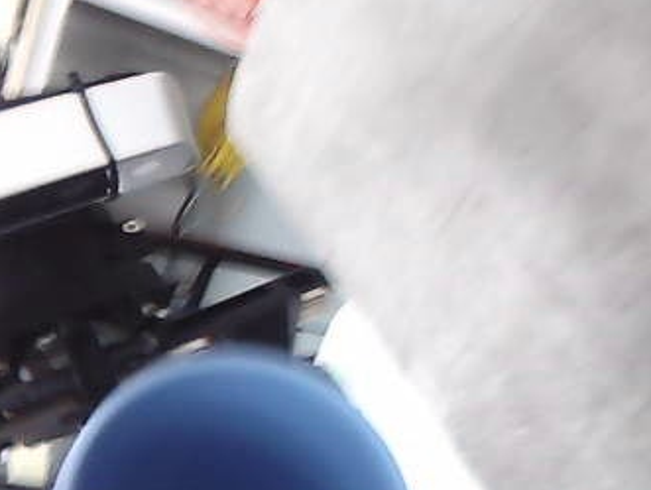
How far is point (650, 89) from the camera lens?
1.302 feet

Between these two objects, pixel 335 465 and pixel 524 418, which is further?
pixel 524 418

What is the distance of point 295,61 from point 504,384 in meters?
0.423

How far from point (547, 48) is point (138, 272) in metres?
0.266

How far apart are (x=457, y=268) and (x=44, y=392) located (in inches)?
10.54

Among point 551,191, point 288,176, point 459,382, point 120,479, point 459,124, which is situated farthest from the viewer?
point 288,176

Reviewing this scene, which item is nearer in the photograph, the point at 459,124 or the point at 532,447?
the point at 532,447

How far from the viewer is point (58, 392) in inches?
11.28

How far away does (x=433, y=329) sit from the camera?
1.659 feet

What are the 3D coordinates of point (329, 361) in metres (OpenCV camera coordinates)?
(0.002, 0.079, 0.607)

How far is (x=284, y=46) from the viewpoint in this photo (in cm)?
81.0

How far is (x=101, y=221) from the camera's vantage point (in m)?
0.308

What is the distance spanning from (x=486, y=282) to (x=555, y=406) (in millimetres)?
91

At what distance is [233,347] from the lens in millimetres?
321

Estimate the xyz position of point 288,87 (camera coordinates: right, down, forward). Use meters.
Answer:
(-0.031, -0.133, 0.781)

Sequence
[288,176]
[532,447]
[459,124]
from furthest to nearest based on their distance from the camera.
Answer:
[288,176] > [459,124] > [532,447]

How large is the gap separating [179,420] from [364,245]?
430 millimetres

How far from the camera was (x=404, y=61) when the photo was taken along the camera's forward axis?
60.8cm

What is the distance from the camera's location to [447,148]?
536 mm

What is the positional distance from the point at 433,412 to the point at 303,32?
40.2 cm

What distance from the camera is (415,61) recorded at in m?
0.592

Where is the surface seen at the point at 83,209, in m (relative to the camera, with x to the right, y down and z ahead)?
(-0.078, -0.011, 0.301)
